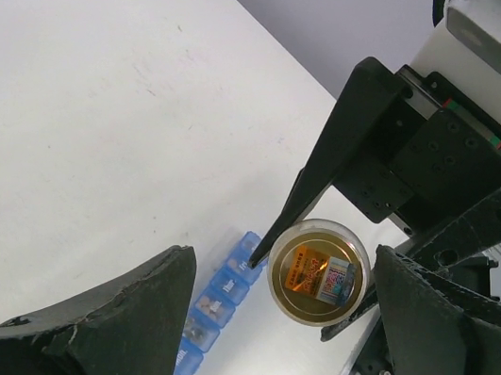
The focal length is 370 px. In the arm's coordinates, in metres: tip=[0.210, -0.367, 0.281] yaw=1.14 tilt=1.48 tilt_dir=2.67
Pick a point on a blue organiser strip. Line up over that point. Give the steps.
Blue organiser strip: at (211, 312)
Going straight down, the gripper lands at: (279, 255)
Offset right in the picture ≈ 0.041 m (as if seen from straight overhead; perspective puts the point's pixel left of the landing spot)
Offset up in the picture ≈ 0.050 m (as if seen from straight overhead; perspective puts the point's pixel below the landing spot)
Picture right, in the arm's axes = (cos(yaw), sin(yaw)) = (cos(1.14), sin(1.14)) = (0.418, 0.909)
Picture up, in the arm's axes = (-sin(yaw), cos(yaw)) = (-0.909, 0.418)
Move = offset right × picture right + offset up × picture up = 0.041 × (0.418, 0.909) + 0.050 × (-0.909, 0.418) = (-0.028, 0.058) m
New position = tip + move = (0.210, -0.367) + (-0.028, 0.058) = (0.182, -0.309) m
Distance to move = √((-0.028)² + 0.058²) = 0.064 m
Lined up before the move (within 0.02 m)? 0.064 ≥ 0.02, so no
